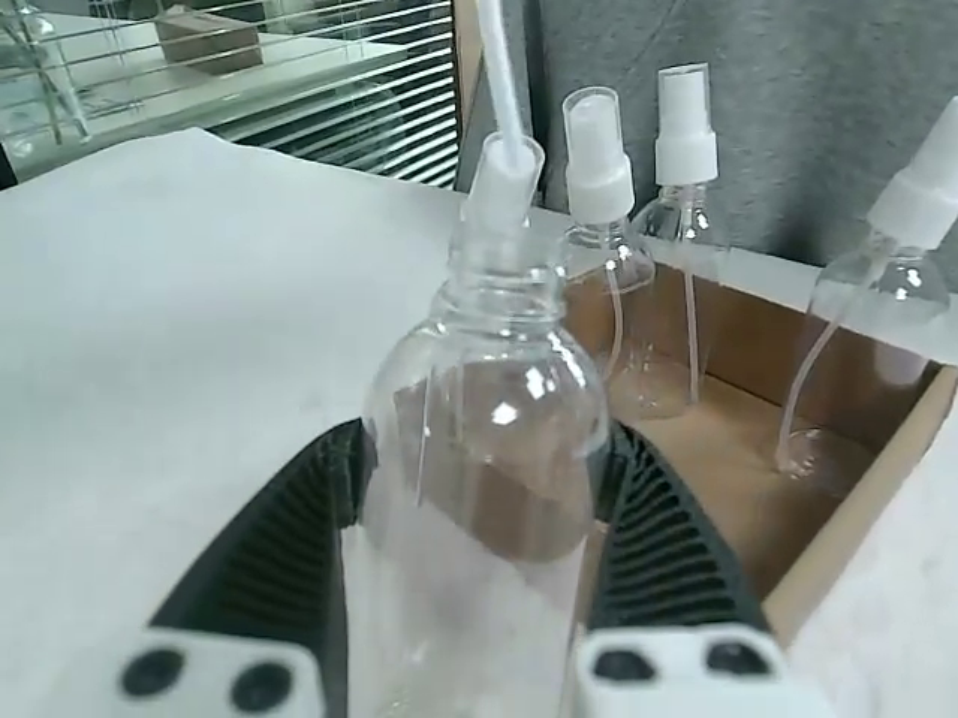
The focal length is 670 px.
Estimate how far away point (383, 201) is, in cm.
57.4
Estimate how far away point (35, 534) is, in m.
0.271
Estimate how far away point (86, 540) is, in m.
0.269
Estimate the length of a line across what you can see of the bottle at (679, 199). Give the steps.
Physical size: about 15.2 cm
Opposite edges: (674, 67), (689, 406)
Apparent size = sqrt((689 - 674)^2 + (406 - 67)^2) = 339 px
